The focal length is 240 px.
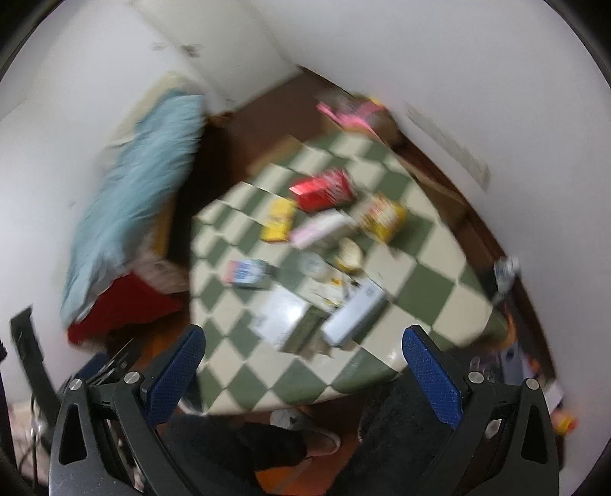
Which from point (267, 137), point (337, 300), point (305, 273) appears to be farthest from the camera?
point (267, 137)

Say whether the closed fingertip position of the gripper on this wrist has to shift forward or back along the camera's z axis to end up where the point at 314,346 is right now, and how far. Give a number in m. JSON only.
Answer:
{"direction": "forward", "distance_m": 0.234}

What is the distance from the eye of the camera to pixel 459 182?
66.0 centimetres

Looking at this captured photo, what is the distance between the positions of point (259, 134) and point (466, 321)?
1.835 m

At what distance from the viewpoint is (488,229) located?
0.605 meters

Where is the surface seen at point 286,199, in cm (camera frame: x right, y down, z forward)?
(-4.1, -13.7, 53.5)

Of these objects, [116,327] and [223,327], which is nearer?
[223,327]

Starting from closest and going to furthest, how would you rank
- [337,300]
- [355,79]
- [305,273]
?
[337,300], [305,273], [355,79]

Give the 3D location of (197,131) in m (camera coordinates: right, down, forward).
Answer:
(-0.745, -0.887, 1.363)

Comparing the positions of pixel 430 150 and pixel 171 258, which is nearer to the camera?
pixel 430 150

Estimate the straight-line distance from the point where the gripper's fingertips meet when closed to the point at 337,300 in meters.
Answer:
0.246

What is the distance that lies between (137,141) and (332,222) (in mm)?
2418

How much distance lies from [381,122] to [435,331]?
35.77 inches

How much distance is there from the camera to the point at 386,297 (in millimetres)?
345

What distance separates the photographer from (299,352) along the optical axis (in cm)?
37.0

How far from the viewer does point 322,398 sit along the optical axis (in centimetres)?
32.6

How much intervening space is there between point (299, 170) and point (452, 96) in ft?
1.574

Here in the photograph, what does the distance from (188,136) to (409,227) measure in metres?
1.464

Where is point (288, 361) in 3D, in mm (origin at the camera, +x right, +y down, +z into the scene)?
(-26, 173, 371)

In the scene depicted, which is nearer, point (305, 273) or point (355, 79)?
point (305, 273)

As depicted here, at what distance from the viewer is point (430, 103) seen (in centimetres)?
54.7

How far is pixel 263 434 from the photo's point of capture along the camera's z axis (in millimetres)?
485

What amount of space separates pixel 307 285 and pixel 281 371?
6.22 inches

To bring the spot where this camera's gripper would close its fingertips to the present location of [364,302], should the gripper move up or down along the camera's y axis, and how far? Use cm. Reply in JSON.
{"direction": "down", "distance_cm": 2.5}

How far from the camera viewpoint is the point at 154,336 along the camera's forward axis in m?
1.218

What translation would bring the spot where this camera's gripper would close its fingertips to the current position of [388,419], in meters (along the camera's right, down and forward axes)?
(0.111, 0.177, 0.117)

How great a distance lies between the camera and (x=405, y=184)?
40.9cm
